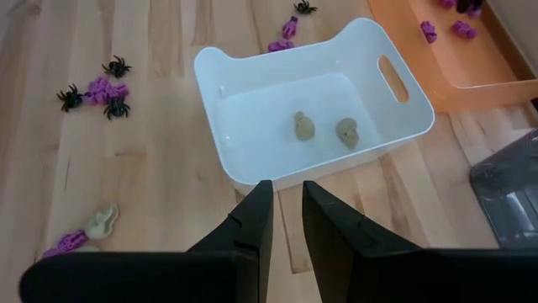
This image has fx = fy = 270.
Starting from the centre of the picture, which direction leads away from the orange tray at <462, 70>, left or right? Left.
With pixel x growing to the right, is the gripper's x-coordinate smaller or larger than the small black spider at <116, 70>'s in the camera image? Larger.
Which half of the frame is the better place to drop a tool that must not touch the part of the orange tray at <462, 70>, left or right? Left.
